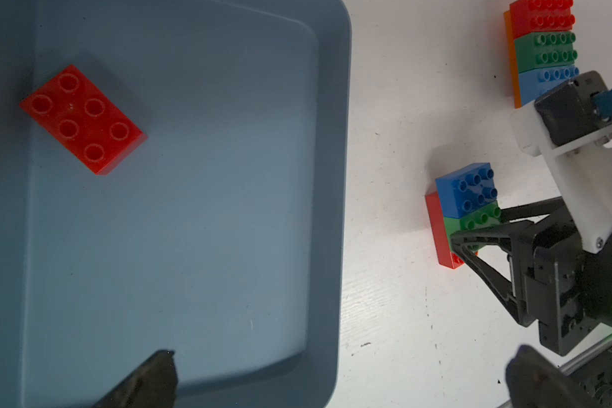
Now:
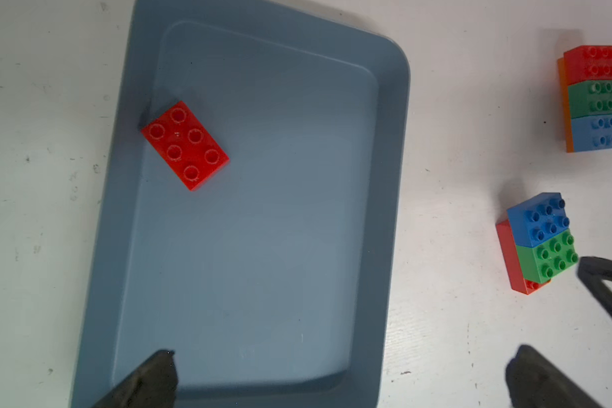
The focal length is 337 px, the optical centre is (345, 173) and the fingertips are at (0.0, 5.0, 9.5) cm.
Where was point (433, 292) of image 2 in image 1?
[389, 260]
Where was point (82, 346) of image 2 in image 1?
out of view
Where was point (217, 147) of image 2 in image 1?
[126, 120]
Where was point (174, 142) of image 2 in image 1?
[67, 117]
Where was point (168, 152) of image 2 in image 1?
[59, 129]
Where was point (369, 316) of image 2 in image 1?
[322, 294]
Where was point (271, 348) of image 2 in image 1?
[217, 340]
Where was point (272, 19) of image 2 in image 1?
out of view
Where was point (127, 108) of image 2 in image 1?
out of view
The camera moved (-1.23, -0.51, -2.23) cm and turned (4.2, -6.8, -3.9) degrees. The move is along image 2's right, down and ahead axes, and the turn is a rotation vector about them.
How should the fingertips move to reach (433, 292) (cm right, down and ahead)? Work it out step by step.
In image 1: (389, 260)
Lens distortion: small
Without the rotation = (389, 260) rotated by (-4.2, 6.8, 3.9) degrees = (425, 294)
Parallax in x = 425 − 433 = -8 px, too small to triangulate
Depth by eye ≈ 30.3 cm
Right of the camera ≈ 7.9 cm
Down from the camera ≈ 10.0 cm
Offset = (right, down, depth) − fingertips = (7.9, 10.0, 30.3) − (0.0, 5.0, 9.5) = (7.9, 5.0, 20.8) cm
Between the fingers? no
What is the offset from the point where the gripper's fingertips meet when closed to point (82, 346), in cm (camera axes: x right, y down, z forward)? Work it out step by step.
In image 1: out of view, so can't triangulate
Depth by eye ≈ 18.2 cm
Right of the camera ≈ -14.3 cm
Down from the camera ≈ 8.8 cm
Offset = (right, down, depth) − fingertips = (-14.3, 8.8, 18.2) − (0.0, 5.0, 9.5) = (-14.3, 3.8, 8.7) cm
Between the fingers? no
